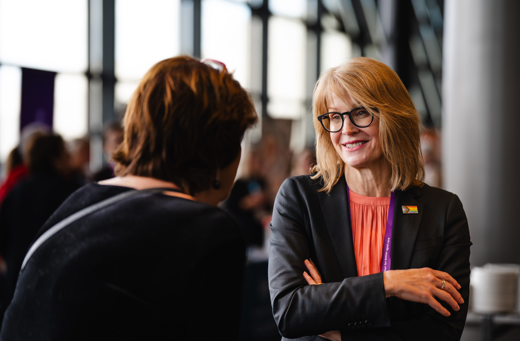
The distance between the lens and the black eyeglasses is 1.73 m.
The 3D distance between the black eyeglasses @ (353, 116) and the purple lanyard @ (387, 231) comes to 0.28 m.
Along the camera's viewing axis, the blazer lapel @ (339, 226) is 1.73 m out.
